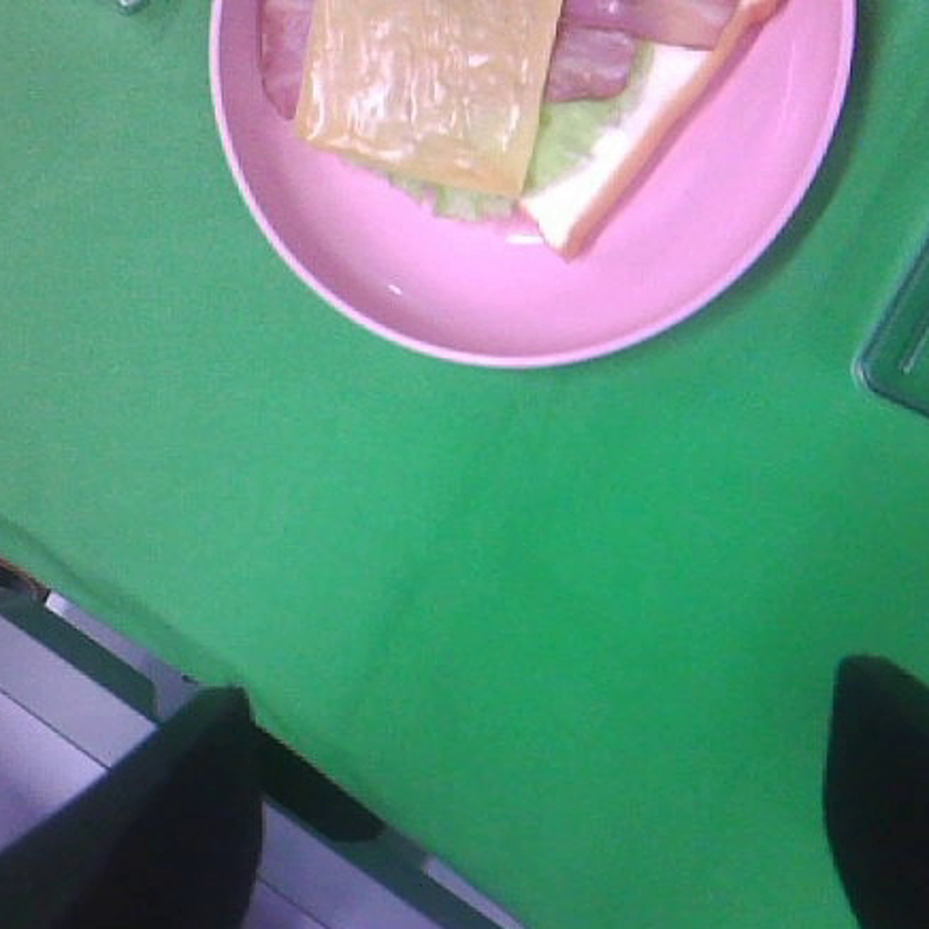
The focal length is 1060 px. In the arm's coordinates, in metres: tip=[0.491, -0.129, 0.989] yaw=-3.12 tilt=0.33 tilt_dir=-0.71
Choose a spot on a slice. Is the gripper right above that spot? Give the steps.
Slice: at (572, 203)
Spot straight below the gripper: (687, 461)
Gap right in the picture ≈ -0.038 m
Gap up in the picture ≈ 0.084 m
Picture right, in the arm's axes = (cos(yaw), sin(yaw)) = (cos(-3.12), sin(-3.12)) = (-1.000, -0.022)
Picture up, in the arm's axes = (-sin(yaw), cos(yaw)) = (0.022, -1.000)
Move = gap right × picture right + gap up × picture up = -0.038 × (-1.000, -0.022) + 0.084 × (0.022, -1.000) = (0.040, -0.083) m
New position = tip + move = (0.491, -0.129) + (0.040, -0.083) = (0.531, -0.212) m
Distance to move = √(0.040² + (-0.083)²) = 0.092 m
Lined up (within 0.02 m)? 0.092 ≥ 0.02, so no
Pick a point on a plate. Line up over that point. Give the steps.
Plate: at (467, 292)
Spot straight below the gripper: (687, 461)
Gap right in the picture ≈ -0.077 m
Gap up in the picture ≈ 0.056 m
Picture right, in the arm's axes = (cos(yaw), sin(yaw)) = (cos(-3.12), sin(-3.12)) = (-1.000, -0.022)
Picture up, in the arm's axes = (-sin(yaw), cos(yaw)) = (0.022, -1.000)
Move = gap right × picture right + gap up × picture up = -0.077 × (-1.000, -0.022) + 0.056 × (0.022, -1.000) = (0.078, -0.054) m
New position = tip + move = (0.491, -0.129) + (0.078, -0.054) = (0.569, -0.183) m
Distance to move = √(0.078² + (-0.054)²) = 0.095 m
Lined up already (within 0.02 m)? 0.095 ≥ 0.02, so no
